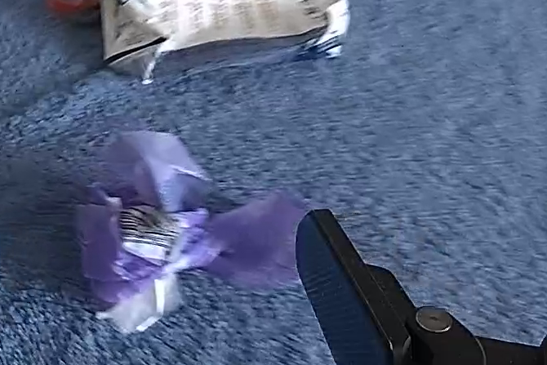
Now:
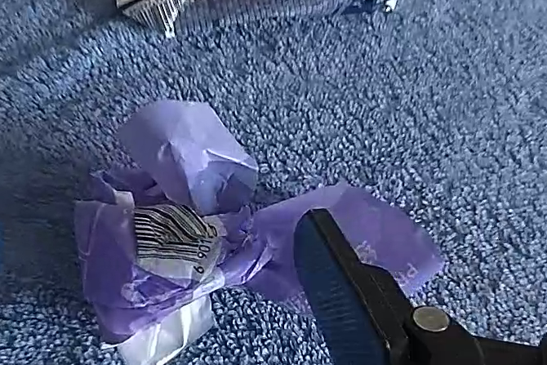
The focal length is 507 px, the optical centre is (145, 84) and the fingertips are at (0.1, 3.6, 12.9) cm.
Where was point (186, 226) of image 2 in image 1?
[158, 220]
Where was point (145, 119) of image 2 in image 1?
[125, 143]
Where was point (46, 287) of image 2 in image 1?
[53, 276]
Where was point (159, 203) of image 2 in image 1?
[139, 205]
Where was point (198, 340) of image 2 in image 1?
[170, 314]
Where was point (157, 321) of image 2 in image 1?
[138, 291]
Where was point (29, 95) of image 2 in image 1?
[36, 130]
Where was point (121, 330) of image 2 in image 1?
[111, 298]
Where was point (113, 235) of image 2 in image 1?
[104, 227]
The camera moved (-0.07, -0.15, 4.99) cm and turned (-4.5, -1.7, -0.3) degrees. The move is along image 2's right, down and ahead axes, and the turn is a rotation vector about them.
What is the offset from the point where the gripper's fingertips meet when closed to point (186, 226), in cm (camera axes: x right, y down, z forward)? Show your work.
In image 1: (158, 220)
Lens distortion: small
With the camera's turn undone = (158, 220) rotated by (4.5, 1.7, 0.3) degrees = (172, 178)
Shift in y = 178 - 226 = -48 px
Pixels from centre = 178 - 84 = 94 px
Depth = (focal length · move down - pixels from centre · move ahead) / shift = (507 · (-0.15) - 94 · 4.99) / (-48) = (-76.05 - 469.06) / (-48) = -545.11 / (-48) = 11.4 cm
Right of the camera = (x - centre x) · depth / focal length = (186 - 145) · 11.4 / 507 = 0.9 cm
Down from the camera = (y - centre y) · depth / focal length = (226 - 84) · 11.4 / 507 = 3.2 cm
Offset = (right, down, depth) - fingertips = (0.9, 3.2, 11.4) - (0.1, 3.6, 12.9) = (0.8, -0.4, -1.5) cm
If I closed now, would that point be between the fingertips? yes
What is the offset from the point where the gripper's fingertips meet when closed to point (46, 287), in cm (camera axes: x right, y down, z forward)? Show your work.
In image 1: (53, 276)
Lens distortion: significant, but it mostly cancels in the depth
With the camera's turn undone = (53, 276) rotated by (4.5, 1.7, 0.3) degrees = (70, 230)
Shift in y = 230 - 287 = -57 px
Pixels from centre = 230 - 84 = 146 px
Depth = (focal length · move down - pixels from centre · move ahead) / shift = (507 · (-0.15) - 146 · 4.99) / (-57) = (-76.05 - 728.54) / (-57) = -804.59 / (-57) = 14.1 cm
Right of the camera ≈ -2.9 cm
Down from the camera ≈ 6.1 cm
Offset = (right, down, depth) - fingertips = (-2.9, 6.1, 14.1) - (0.1, 3.6, 12.9) = (-3.0, 2.5, 1.2) cm
If I closed now, would that point be between the fingertips? no
